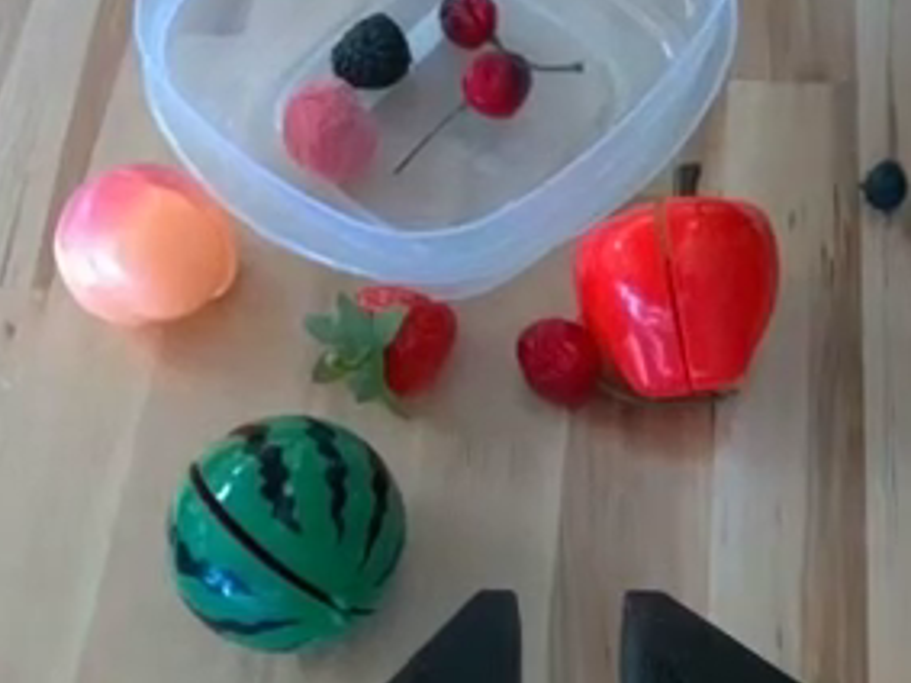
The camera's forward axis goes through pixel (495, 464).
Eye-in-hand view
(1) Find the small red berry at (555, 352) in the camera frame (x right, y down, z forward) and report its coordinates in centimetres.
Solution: [1.8, -3.3, 30.6]
